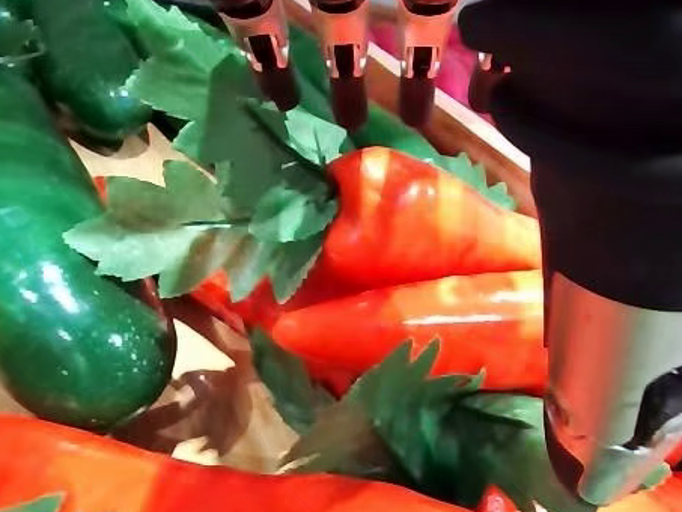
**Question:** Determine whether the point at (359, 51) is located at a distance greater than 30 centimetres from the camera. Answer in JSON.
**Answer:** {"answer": false}

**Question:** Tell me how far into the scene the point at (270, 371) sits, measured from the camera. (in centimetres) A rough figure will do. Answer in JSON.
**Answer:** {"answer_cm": 14}

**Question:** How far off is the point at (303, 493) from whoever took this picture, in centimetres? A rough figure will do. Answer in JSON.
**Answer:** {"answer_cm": 10}

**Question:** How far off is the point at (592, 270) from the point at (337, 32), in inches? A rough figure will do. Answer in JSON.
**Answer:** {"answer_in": 4}

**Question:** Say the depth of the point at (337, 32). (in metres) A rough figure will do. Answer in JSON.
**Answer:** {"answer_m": 0.13}

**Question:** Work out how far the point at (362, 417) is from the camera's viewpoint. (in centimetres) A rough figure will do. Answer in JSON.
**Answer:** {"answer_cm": 11}

